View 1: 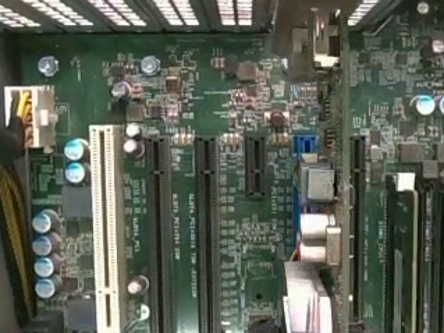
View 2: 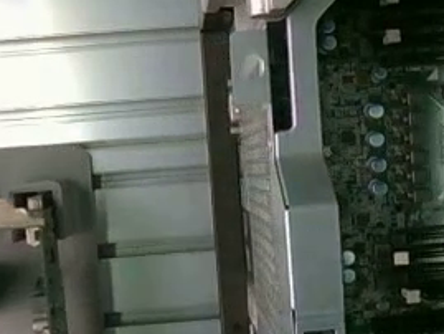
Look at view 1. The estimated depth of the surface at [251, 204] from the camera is 23 centimetres.
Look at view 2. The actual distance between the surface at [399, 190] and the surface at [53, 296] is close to 19 centimetres.
